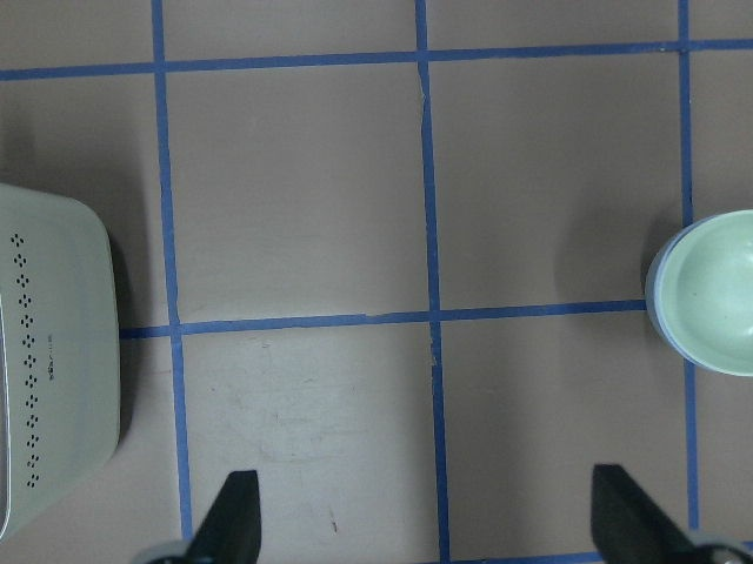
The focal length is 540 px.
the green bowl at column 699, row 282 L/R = right
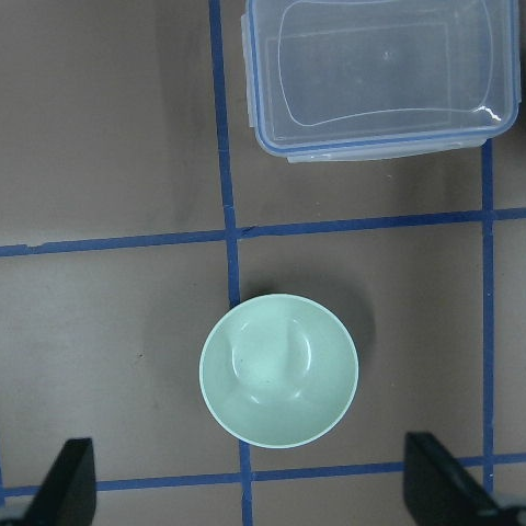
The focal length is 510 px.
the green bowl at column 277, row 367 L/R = right
